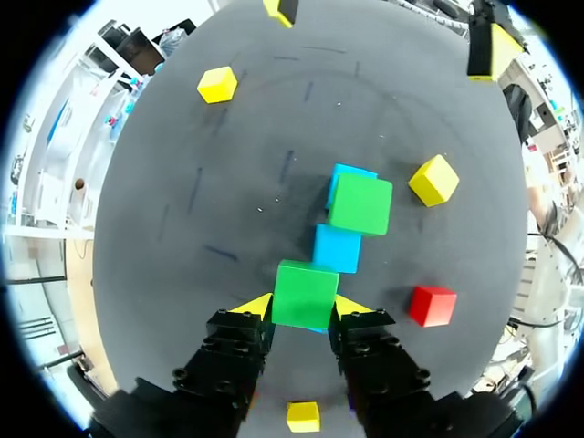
(1) Farther one, the spot at pixel column 405, row 210 or the spot at pixel column 288, row 283?
A: the spot at pixel column 288, row 283 B: the spot at pixel column 405, row 210
Solution: B
(2) What's the z-distance of the spot at pixel column 270, row 243 from the camera?
A: 0.157 m B: 0.293 m
Solution: A
(3) What's the z-distance of the spot at pixel column 324, row 340 from the camera?
A: 0.316 m B: 1.453 m C: 0.678 m D: 0.148 m
Solution: D
(4) I need the actual distance from the spot at pixel column 431, row 197 to the spot at pixel column 324, row 340, not the on-screen one.
A: 0.072 m B: 0.229 m C: 0.106 m D: 0.156 m
Solution: D
(5) How far is the spot at pixel column 288, row 283 to the spot at pixel column 270, row 243?
A: 0.311 m B: 0.072 m C: 0.150 m
Solution: B
